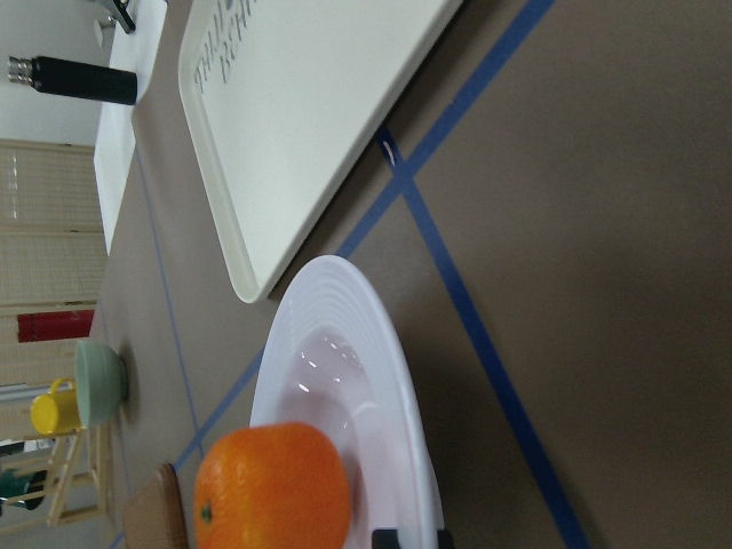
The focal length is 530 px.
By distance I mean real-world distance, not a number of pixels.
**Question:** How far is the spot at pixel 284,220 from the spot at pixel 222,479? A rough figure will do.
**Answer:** Around 19 cm.

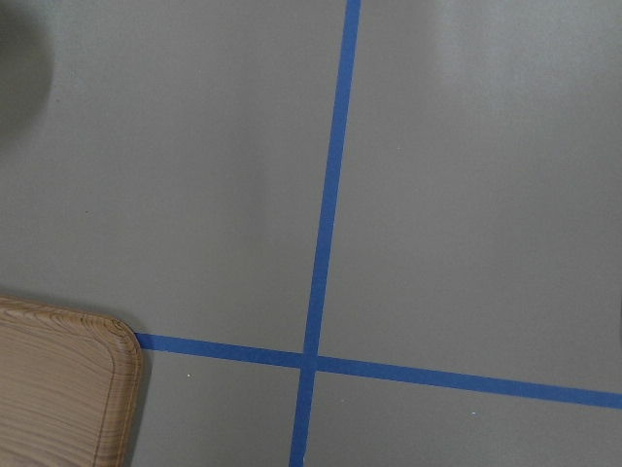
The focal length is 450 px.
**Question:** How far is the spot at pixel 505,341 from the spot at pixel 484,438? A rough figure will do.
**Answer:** Around 6 cm.

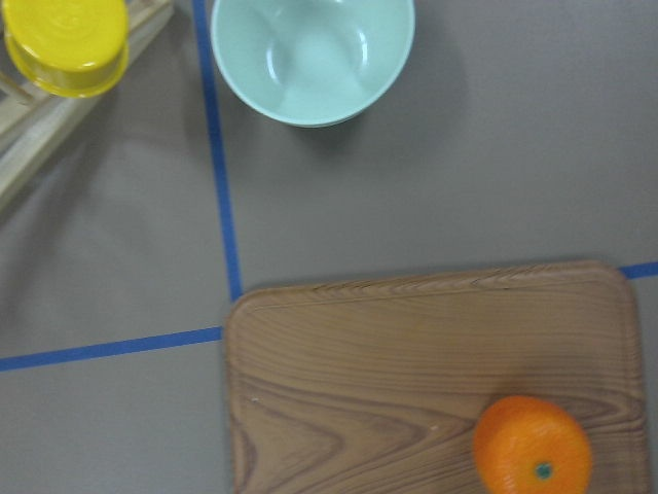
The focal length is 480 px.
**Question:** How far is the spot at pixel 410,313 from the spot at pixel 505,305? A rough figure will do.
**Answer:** Around 7 cm.

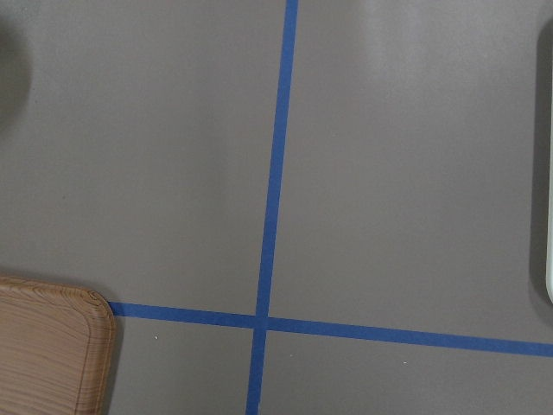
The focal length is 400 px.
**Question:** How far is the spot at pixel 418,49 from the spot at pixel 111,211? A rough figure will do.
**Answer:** Around 28 cm.

